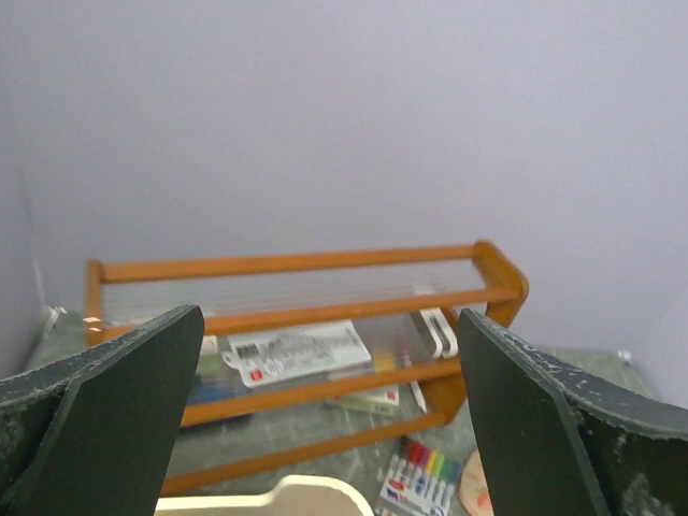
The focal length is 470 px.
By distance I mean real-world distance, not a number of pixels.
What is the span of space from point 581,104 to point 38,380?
29.72 inches

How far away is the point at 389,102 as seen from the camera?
643 mm

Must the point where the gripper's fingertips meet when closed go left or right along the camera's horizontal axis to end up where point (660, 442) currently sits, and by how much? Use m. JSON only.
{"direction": "right", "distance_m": 0.041}

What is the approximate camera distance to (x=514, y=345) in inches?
4.19

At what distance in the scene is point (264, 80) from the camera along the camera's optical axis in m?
0.608

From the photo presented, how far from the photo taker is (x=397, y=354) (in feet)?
2.115

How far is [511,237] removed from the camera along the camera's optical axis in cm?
80.6

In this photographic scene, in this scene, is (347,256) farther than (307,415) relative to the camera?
No

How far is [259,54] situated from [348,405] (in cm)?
51.9

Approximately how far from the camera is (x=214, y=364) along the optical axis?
0.549 m

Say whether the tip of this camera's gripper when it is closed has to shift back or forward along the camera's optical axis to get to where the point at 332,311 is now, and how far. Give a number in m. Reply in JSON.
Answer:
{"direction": "forward", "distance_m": 0.333}

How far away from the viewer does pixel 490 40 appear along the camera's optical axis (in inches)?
23.88

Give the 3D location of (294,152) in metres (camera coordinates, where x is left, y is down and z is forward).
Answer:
(0.072, -0.153, 0.672)

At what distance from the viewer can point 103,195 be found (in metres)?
0.678

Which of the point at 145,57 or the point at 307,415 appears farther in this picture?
the point at 307,415

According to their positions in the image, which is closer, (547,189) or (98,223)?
(98,223)

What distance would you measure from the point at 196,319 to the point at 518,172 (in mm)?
688

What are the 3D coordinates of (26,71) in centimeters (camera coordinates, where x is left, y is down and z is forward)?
(39.4, -23.2, 57.4)

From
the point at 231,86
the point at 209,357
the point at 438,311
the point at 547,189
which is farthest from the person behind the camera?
the point at 547,189

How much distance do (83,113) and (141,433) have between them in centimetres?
62.9

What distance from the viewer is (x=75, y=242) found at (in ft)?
2.354

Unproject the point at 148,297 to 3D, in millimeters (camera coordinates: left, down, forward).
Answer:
(193, 39, 458)

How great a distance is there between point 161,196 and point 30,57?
0.227 m

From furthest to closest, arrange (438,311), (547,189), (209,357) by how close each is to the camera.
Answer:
(547,189) → (438,311) → (209,357)

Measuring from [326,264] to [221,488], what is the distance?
326 mm

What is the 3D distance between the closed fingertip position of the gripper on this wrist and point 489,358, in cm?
5.5

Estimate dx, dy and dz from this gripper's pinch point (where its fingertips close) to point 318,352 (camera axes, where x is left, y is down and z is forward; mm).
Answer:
(29, 106, 464)
